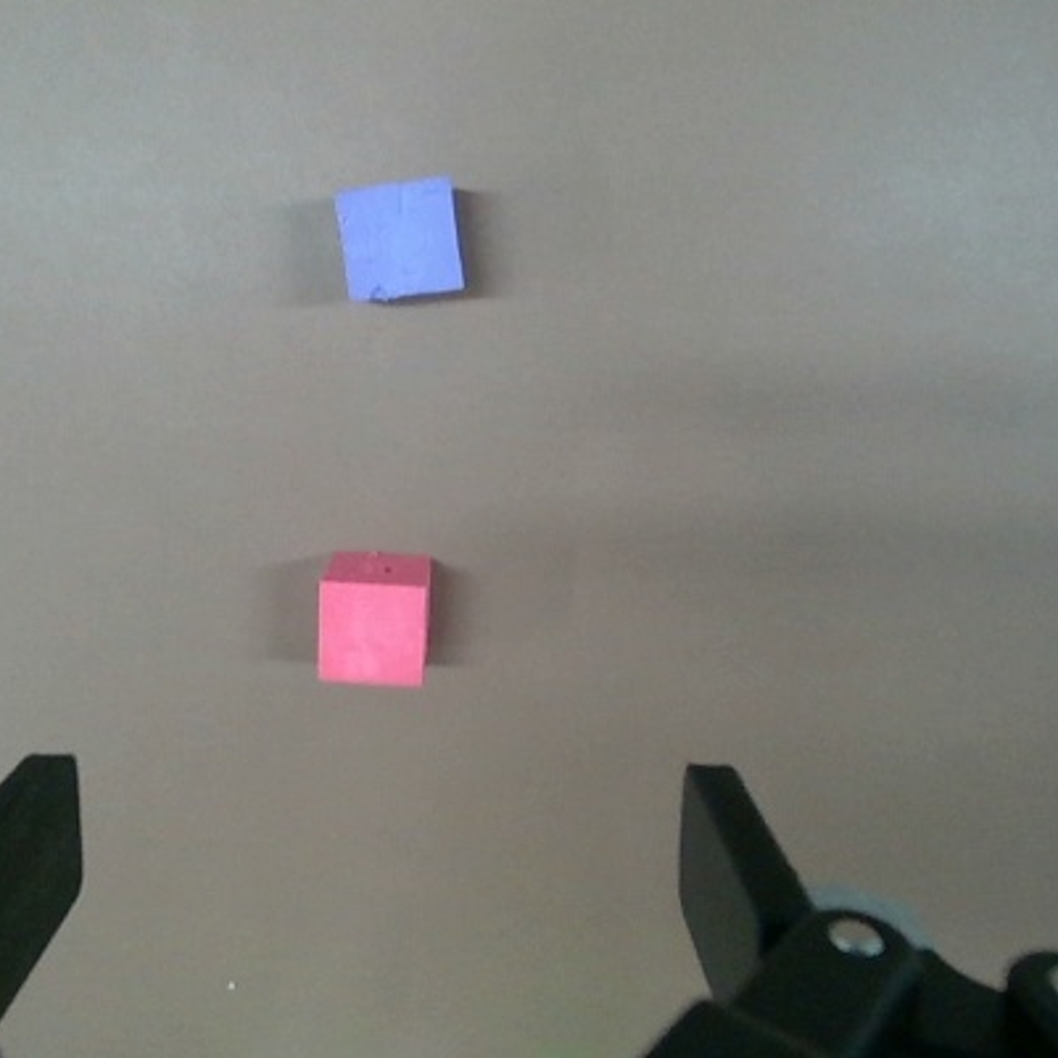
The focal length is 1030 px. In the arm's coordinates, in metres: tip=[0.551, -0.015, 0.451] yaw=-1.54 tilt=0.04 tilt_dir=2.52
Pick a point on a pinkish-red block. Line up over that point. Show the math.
Pinkish-red block: at (375, 594)
Where the gripper would land: (449, 448)
Offset right in the image ~ -0.041 m
Offset up in the image ~ -0.075 m
Image right, in the arm's axes = (cos(yaw), sin(yaw)) = (cos(-1.54), sin(-1.54)) = (0.031, -1.000)
Image up, in the arm's axes = (-sin(yaw), cos(yaw)) = (1.000, 0.031)
Move = offset right * image right + offset up * image up = -0.041 * (0.031, -1.000) + (-0.075) * (1.000, 0.031) = (-0.076, 0.039) m
Target = tip + move = (0.551, -0.015) + (-0.076, 0.039) = (0.475, 0.024) m
Length of the move = sqrt((-0.076)**2 + 0.039**2) = 0.085 m
Lined up already (within 0.02 m)? 0.085 >= 0.02, so no
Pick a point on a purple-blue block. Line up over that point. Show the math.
Purple-blue block: at (394, 225)
Where the gripper would land: (449, 448)
Offset right in the image ~ -0.025 m
Offset up in the image ~ 0.127 m
Image right, in the arm's axes = (cos(yaw), sin(yaw)) = (cos(-1.54), sin(-1.54)) = (0.031, -1.000)
Image up, in the arm's axes = (-sin(yaw), cos(yaw)) = (1.000, 0.031)
Move = offset right * image right + offset up * image up = -0.025 * (0.031, -1.000) + 0.127 * (1.000, 0.031) = (0.126, 0.029) m
Target = tip + move = (0.551, -0.015) + (0.126, 0.029) = (0.677, 0.014) m
Length of the move = sqrt(0.126**2 + 0.029**2) = 0.129 m
Lined up already (within 0.02 m)? 0.129 >= 0.02, so no
